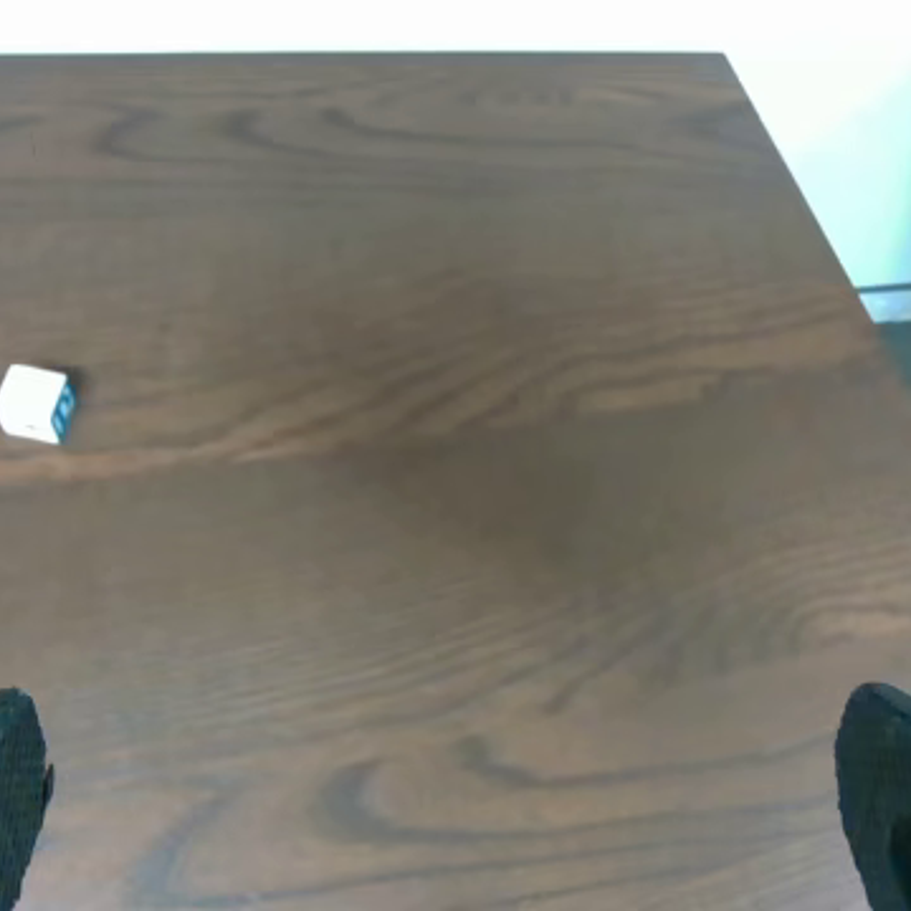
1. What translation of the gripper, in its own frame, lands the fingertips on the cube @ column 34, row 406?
8.5 inches left, 3.6 inches down, 13.5 inches forward.
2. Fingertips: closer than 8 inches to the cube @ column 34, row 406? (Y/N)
N.
